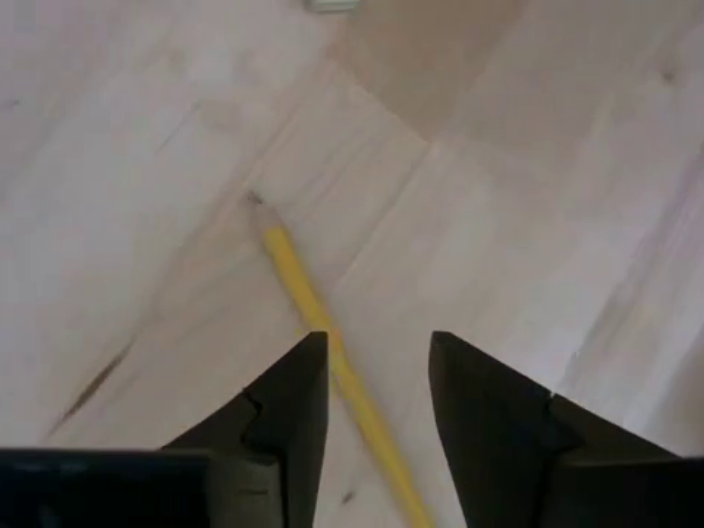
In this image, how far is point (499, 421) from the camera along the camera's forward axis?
7.2 centimetres

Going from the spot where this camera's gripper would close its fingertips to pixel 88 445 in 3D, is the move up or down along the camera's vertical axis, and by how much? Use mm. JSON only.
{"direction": "down", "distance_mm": 32}

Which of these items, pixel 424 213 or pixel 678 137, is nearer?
pixel 424 213

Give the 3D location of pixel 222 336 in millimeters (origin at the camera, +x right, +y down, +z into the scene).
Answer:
(-40, 22, 143)

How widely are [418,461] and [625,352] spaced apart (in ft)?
0.33

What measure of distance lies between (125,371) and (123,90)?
0.267 ft

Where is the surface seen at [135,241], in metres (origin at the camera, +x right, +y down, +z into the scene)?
(-0.063, -0.007, 0.134)

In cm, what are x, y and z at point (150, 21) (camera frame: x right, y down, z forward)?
(-5.9, -7.1, 13.5)

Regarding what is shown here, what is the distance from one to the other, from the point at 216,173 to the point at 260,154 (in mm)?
15

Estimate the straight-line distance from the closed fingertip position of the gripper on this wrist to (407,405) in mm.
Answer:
64

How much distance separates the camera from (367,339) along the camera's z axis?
0.524 ft

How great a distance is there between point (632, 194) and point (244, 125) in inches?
6.24

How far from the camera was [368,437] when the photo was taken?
0.514 feet

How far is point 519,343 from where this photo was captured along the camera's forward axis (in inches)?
7.14

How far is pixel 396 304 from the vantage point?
0.16m

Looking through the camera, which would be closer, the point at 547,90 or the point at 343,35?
the point at 343,35

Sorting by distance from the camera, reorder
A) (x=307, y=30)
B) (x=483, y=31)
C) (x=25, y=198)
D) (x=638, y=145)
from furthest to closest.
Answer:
(x=638, y=145) → (x=483, y=31) → (x=307, y=30) → (x=25, y=198)

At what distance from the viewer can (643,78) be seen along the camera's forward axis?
201 millimetres

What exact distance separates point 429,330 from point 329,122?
0.257 ft

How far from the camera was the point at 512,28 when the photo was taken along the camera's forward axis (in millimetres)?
179

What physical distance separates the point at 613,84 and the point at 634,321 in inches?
3.81

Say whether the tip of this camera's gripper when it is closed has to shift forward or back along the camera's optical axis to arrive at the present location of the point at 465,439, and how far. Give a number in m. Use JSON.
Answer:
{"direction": "back", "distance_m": 0.026}

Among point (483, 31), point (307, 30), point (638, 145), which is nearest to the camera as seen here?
point (307, 30)

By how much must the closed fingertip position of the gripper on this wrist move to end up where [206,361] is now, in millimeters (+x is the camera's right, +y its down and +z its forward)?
(-48, 9, 31)

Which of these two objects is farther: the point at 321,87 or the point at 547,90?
the point at 547,90

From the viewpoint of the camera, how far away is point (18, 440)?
12.3 cm

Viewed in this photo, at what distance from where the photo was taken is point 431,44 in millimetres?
167
